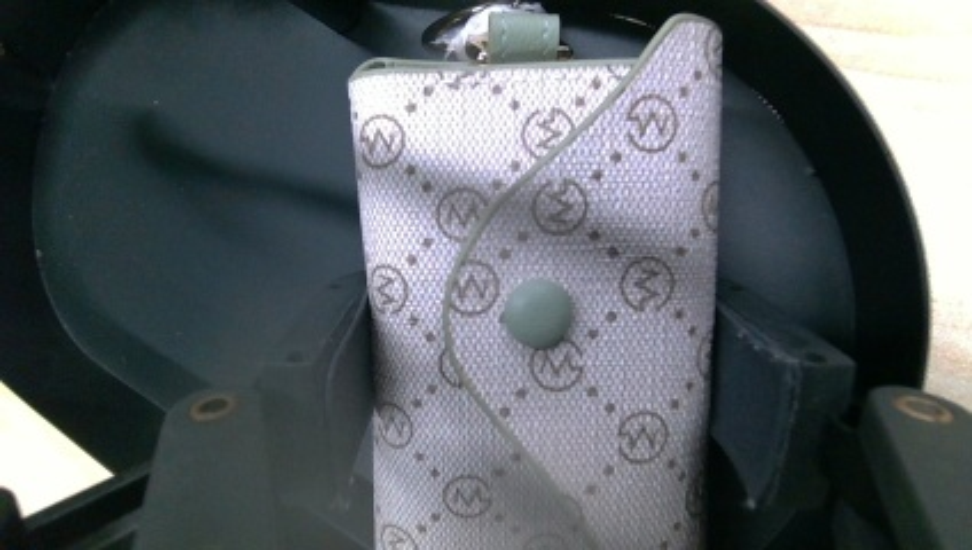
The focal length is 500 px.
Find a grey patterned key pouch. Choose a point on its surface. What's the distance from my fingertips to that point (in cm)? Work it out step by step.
Where the fingertips would meet: pixel (524, 303), depth ≈ 11.2 cm
Grey patterned key pouch: pixel (539, 310), depth ≈ 7.4 cm
Ahead = object depth - fingertip depth = 7.4 - 11.2 = -3.8 cm
Right of the fingertips ≈ -0.1 cm
Down from the fingertips ≈ -0.1 cm
Straight-line distance = √(ahead² + right² + down²) = √((-3.8)² + (-0.1)² + (-0.1)²) = 3.8 cm
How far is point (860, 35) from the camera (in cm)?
9.7
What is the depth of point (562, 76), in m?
0.071
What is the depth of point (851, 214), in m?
0.087
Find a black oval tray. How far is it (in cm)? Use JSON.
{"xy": [150, 207], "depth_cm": 17.8}
